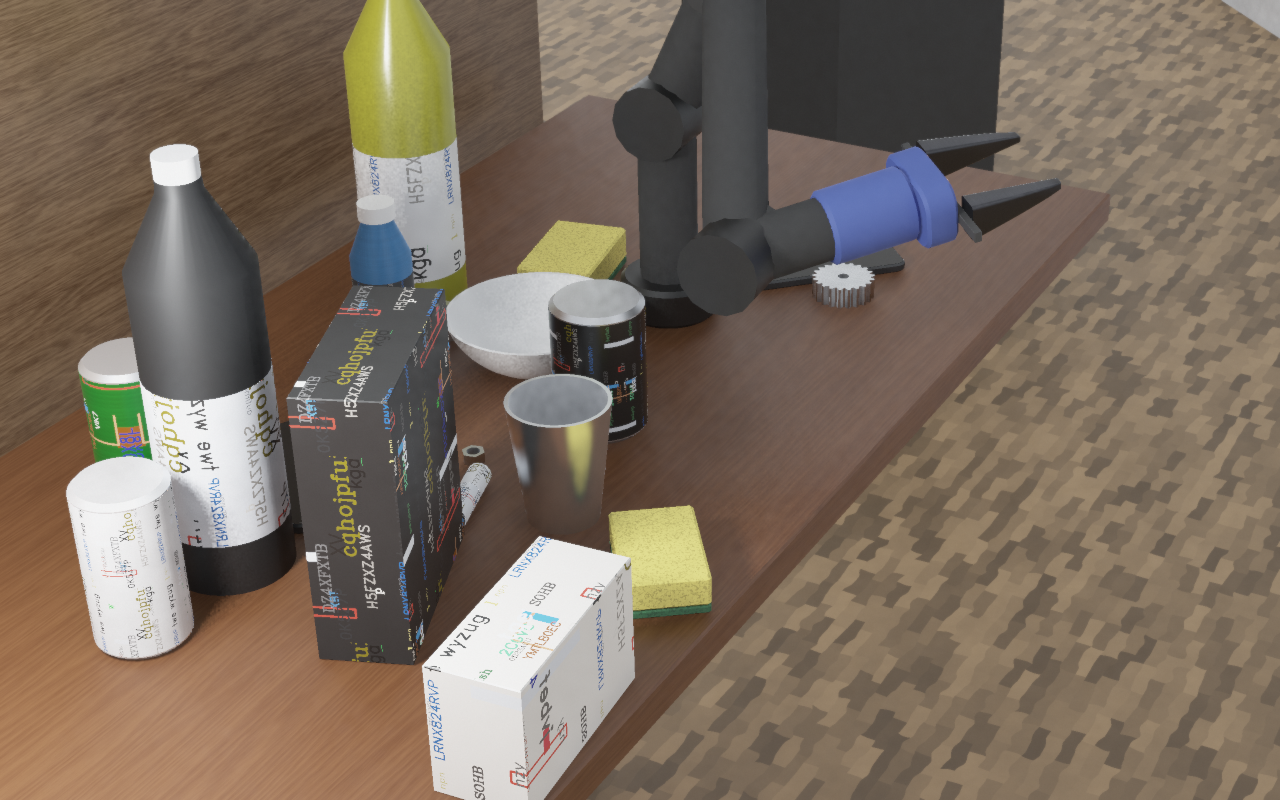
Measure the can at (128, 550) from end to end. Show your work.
True size ≈ 13.4 cm
Endpoints: (113, 458), (147, 658)
Apparent size = √((147 - 113)² + (658 - 458)²) = 203 px
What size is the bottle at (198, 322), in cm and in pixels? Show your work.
True size ≈ 31.7 cm
Endpoints: (169, 145), (244, 592)
Apparent size = √((244 - 169)² + (592 - 145)²) = 453 px
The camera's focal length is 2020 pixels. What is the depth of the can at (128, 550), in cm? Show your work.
Distance from the camera = focal length × true size / apparent size = 2020 × 13.4 / 203 = 133.3 cm
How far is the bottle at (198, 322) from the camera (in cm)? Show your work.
Distance from the camera = focal length × true size / apparent size = 2020 × 31.7 / 453 = 141.4 cm
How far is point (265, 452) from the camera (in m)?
1.368
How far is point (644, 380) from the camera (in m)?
1.563
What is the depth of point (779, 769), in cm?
267.3
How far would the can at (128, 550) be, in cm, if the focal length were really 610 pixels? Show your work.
Distance from the camera = focal length × true size / apparent size = 610 × 13.4 / 203 = 40.3 cm
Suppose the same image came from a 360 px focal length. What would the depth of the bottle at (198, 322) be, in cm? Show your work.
Distance from the camera = focal length × true size / apparent size = 360 × 31.7 / 453 = 25.2 cm
